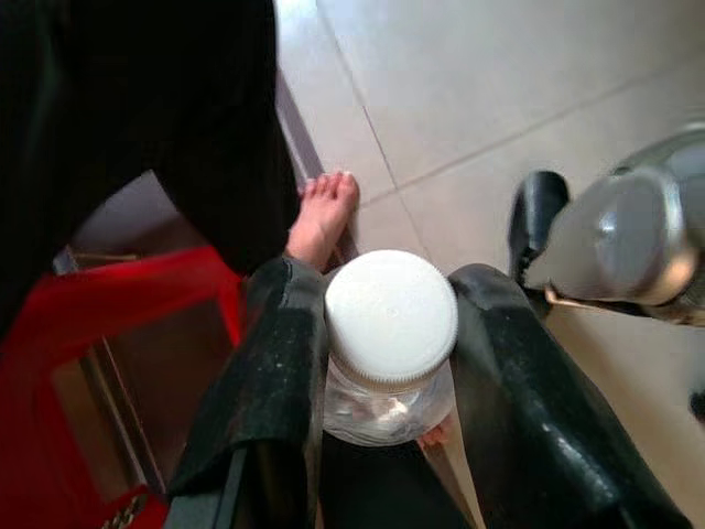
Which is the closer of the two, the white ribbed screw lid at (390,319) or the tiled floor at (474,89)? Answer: white ribbed screw lid
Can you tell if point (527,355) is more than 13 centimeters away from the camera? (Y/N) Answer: N
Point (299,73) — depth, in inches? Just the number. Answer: 27
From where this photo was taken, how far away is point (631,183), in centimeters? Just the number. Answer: 25
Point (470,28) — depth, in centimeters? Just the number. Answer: 62
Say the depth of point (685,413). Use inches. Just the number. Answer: 24
